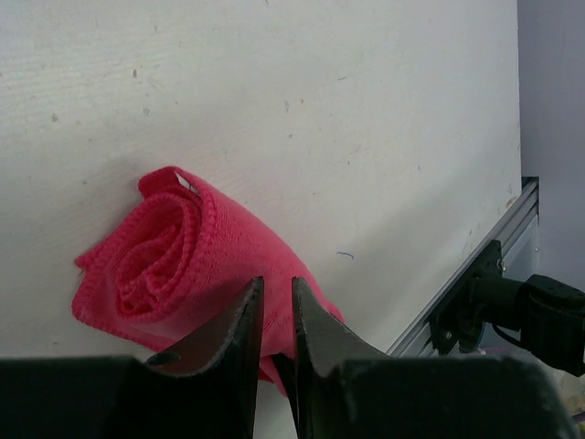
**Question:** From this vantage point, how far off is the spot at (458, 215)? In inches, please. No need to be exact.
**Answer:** About 18 inches.

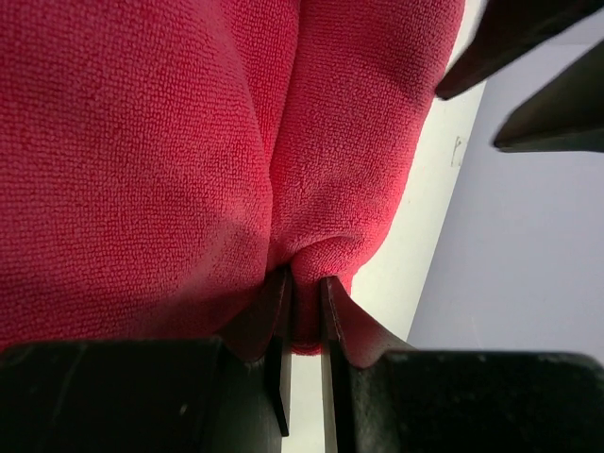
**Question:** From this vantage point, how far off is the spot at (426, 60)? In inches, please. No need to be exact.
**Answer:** About 5 inches.

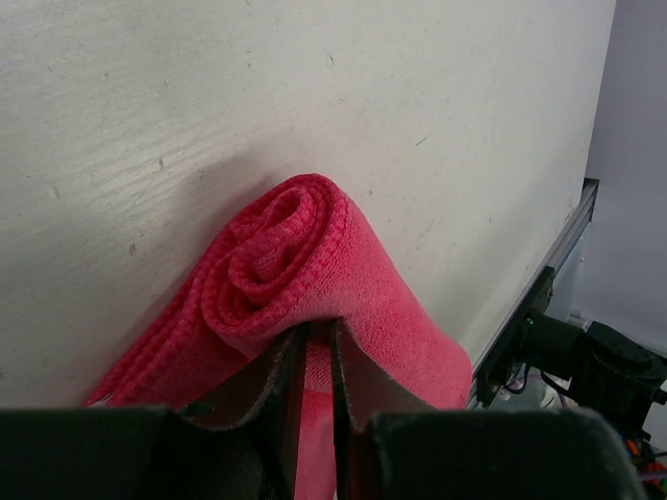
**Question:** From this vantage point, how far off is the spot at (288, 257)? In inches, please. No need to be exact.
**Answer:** About 5 inches.

